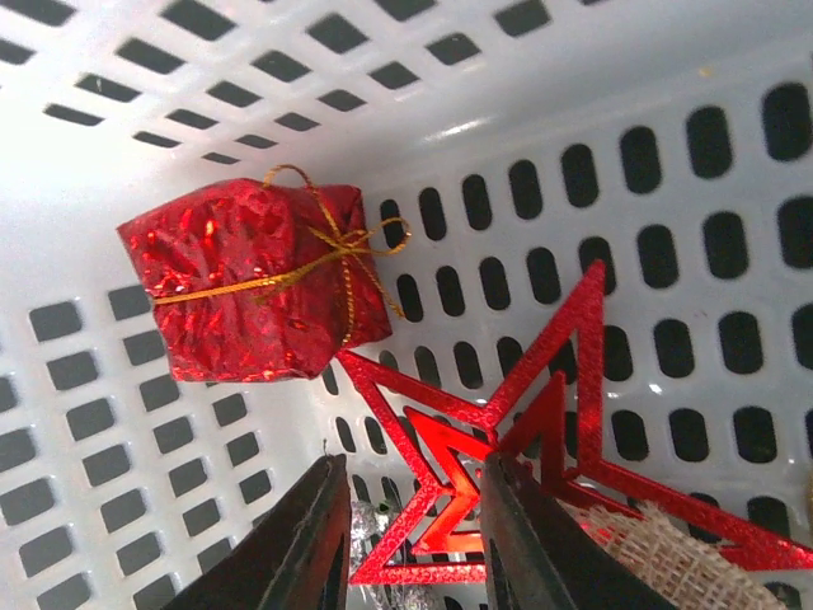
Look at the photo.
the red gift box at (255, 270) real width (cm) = 4.2
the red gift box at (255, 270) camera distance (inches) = 3.1
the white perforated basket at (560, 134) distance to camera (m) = 0.083
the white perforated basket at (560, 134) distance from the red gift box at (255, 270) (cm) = 5.5
